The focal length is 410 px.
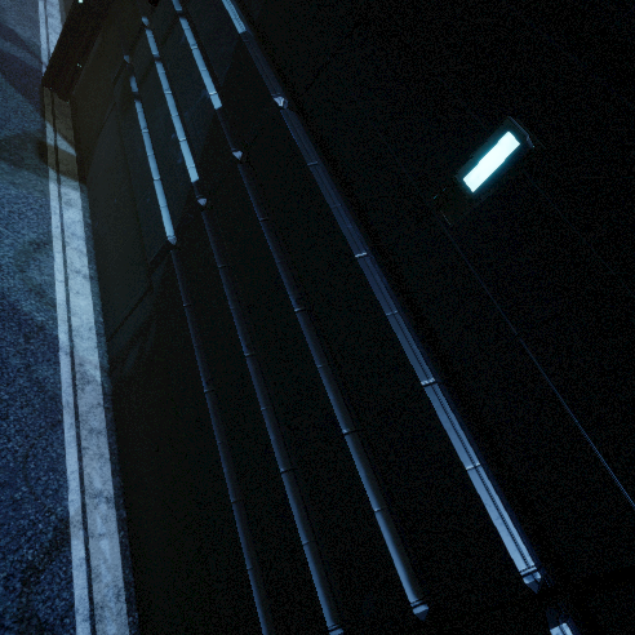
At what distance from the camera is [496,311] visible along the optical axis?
3.47 metres

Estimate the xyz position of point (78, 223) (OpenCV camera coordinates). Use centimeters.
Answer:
(-580, -222, 1004)

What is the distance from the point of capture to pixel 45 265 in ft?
28.4

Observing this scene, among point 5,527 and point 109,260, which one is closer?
point 5,527

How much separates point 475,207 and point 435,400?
5.76 feet

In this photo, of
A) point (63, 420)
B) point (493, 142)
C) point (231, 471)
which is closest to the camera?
point (493, 142)

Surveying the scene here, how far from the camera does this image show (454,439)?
327 centimetres

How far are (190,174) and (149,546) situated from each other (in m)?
5.95

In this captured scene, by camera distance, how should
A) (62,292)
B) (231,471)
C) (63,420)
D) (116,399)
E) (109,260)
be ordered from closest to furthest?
(231,471) → (63,420) → (116,399) → (62,292) → (109,260)

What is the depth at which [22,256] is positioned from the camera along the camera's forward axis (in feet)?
27.5

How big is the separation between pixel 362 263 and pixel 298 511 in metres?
2.63

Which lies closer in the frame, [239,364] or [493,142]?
[493,142]

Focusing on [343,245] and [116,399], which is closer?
[343,245]

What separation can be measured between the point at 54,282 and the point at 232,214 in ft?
16.7

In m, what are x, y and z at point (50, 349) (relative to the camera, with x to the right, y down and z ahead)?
(-5.00, 0.61, 7.59)

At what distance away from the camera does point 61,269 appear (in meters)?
8.87

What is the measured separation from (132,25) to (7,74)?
172 inches

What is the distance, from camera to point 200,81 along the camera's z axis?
287 inches

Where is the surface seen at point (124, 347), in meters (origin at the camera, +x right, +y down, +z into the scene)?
(-3.73, 0.61, 7.85)

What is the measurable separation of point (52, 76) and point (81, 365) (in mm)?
9598

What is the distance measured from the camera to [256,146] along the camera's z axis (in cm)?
584

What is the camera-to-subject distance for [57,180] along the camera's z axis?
34.3 ft

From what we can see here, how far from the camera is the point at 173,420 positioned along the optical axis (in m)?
6.28
